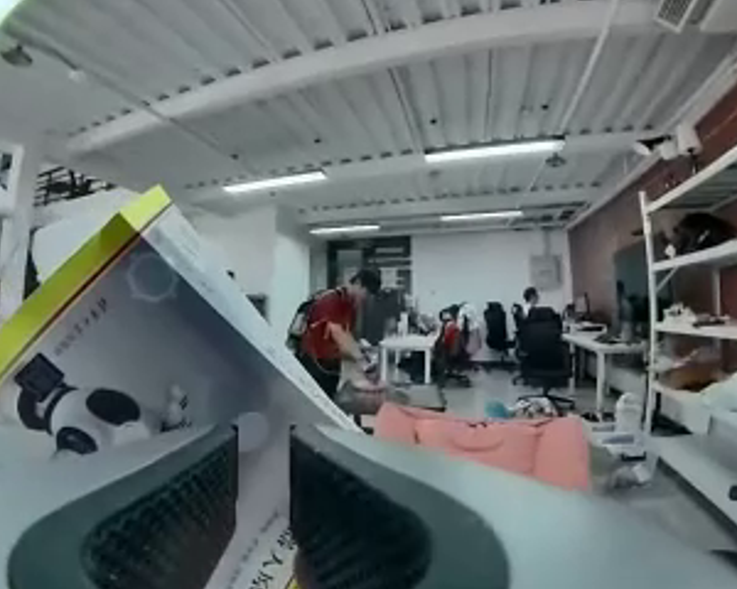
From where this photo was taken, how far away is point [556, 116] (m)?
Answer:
about 3.30 m
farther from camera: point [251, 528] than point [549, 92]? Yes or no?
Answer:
no
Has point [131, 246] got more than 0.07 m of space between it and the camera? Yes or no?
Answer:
yes
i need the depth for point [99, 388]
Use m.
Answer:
about 0.13 m
